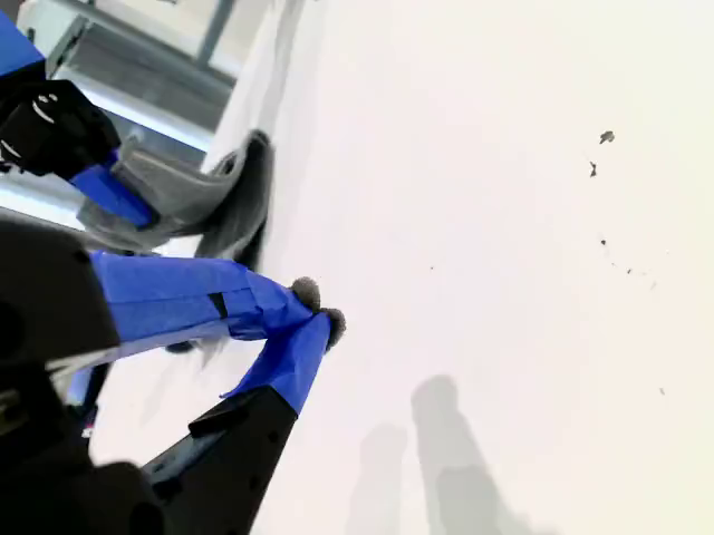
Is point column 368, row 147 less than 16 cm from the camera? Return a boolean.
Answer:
False
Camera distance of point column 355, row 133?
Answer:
About 29.1 cm
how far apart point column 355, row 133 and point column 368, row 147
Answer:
About 2.9 cm
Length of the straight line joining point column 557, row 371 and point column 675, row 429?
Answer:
About 3.0 cm
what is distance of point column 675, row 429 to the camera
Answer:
About 9.6 cm
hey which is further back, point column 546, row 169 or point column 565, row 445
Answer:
Point column 546, row 169
